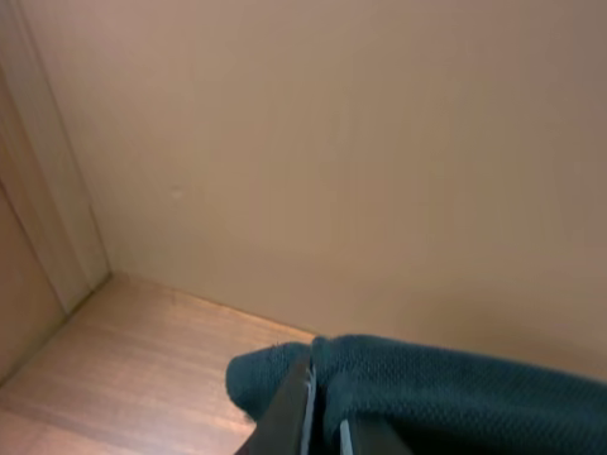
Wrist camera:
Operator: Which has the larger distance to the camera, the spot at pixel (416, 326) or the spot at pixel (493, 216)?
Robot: The spot at pixel (416, 326)
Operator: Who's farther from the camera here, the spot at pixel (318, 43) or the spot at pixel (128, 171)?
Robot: The spot at pixel (128, 171)
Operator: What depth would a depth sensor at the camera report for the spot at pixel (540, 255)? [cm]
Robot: 46.7cm
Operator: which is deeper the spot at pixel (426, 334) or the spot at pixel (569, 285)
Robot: The spot at pixel (426, 334)
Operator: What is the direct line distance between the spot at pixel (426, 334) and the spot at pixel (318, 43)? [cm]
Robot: 45.2cm
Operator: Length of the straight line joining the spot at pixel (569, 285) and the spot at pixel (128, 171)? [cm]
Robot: 61.7cm
